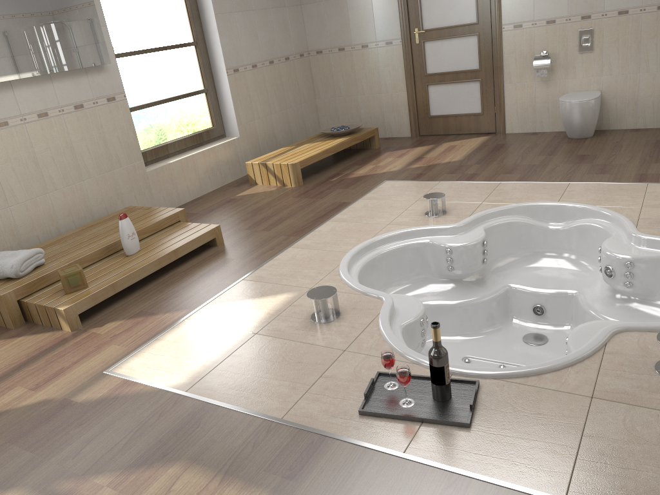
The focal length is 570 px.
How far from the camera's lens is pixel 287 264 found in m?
3.54

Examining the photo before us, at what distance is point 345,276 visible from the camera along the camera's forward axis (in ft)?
10.5

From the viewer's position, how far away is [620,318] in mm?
3143

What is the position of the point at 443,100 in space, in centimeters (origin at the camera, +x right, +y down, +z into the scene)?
(123, -159, 621)

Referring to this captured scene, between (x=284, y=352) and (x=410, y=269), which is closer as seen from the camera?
(x=284, y=352)

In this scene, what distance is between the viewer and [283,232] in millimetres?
4110

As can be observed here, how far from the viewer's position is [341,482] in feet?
5.90

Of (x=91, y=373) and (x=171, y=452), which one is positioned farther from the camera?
(x=91, y=373)

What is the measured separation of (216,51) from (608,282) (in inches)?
163

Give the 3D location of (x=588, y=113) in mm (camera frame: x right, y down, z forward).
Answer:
(2300, -1194, 5080)

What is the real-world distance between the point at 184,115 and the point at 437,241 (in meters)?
3.01

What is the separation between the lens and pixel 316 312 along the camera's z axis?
9.06 feet

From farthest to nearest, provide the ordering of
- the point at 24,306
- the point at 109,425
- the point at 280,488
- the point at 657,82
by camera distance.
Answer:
the point at 657,82 > the point at 24,306 > the point at 109,425 > the point at 280,488

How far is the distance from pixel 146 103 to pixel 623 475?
4.63 meters

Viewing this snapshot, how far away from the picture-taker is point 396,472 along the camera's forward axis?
1.81m

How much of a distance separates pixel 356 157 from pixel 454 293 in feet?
8.70

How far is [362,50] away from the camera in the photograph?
21.1 ft

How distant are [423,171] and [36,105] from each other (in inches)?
122

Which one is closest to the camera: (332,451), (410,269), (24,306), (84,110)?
(332,451)

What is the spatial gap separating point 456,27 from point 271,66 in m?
1.98

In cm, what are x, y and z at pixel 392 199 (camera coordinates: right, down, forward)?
(48, -37, 445)

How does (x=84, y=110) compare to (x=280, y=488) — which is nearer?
(x=280, y=488)

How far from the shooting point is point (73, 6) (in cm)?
412
